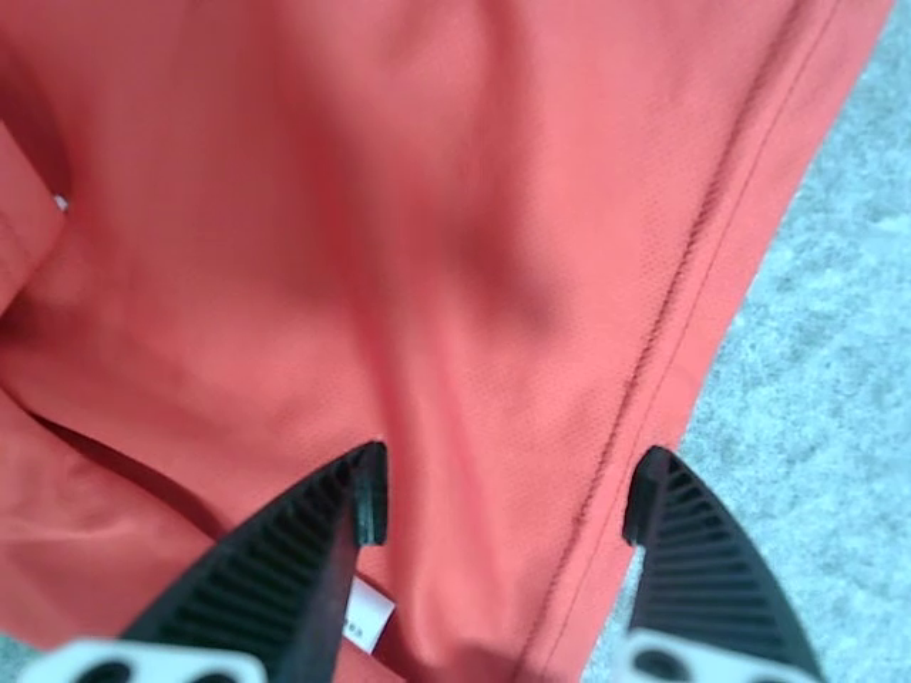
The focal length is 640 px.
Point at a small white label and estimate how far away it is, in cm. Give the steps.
Location: (367, 608)
Opposite edges: (350, 641), (377, 589)
Size in pixels = sqrt((377 - 350)^2 + (641 - 589)^2) = 59 px
Real size: about 1.6 cm
Distance from the camera = focal length * real size / size in pixels = 640 * 1.6 / 59 = 17.4 cm
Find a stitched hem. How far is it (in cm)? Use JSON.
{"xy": [698, 255], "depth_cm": 15.6}
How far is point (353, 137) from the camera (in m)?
0.152
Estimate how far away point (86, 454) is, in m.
0.163
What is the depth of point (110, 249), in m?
0.157
